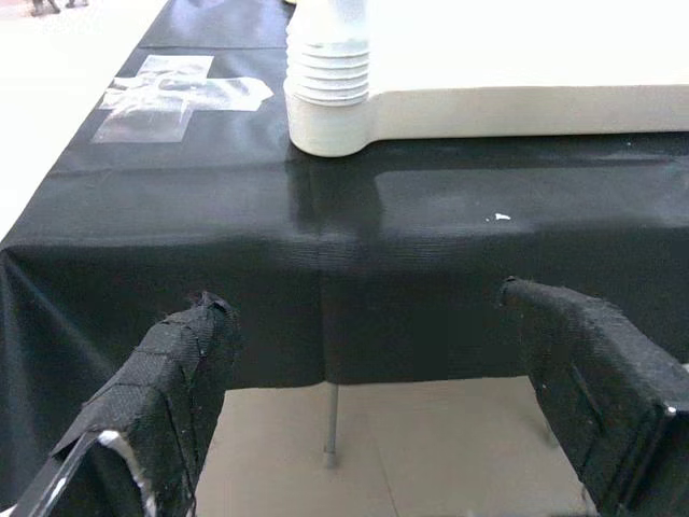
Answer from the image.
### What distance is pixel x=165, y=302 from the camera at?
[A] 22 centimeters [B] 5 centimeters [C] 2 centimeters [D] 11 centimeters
A

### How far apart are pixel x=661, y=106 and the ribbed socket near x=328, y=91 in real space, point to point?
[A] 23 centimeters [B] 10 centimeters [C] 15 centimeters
A

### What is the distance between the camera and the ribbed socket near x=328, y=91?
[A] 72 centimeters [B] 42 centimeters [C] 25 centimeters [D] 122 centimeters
C

